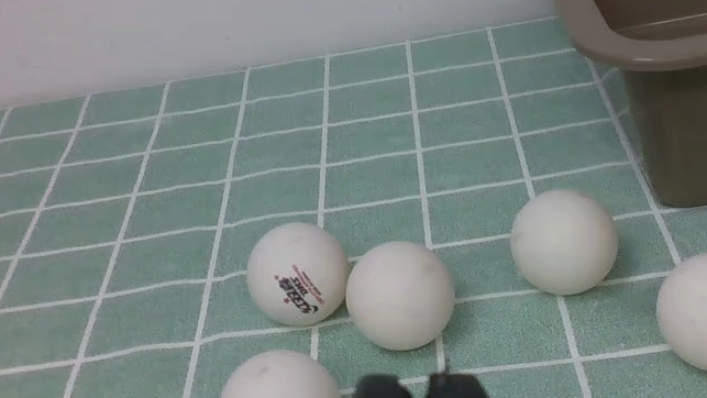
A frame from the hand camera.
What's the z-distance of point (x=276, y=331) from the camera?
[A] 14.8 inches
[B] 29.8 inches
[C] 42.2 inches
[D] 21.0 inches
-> A
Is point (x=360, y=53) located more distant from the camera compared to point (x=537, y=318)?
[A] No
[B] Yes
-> B
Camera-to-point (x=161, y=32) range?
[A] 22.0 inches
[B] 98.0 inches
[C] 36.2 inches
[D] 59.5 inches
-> A
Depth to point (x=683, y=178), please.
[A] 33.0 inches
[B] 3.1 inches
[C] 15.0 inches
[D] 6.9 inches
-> C
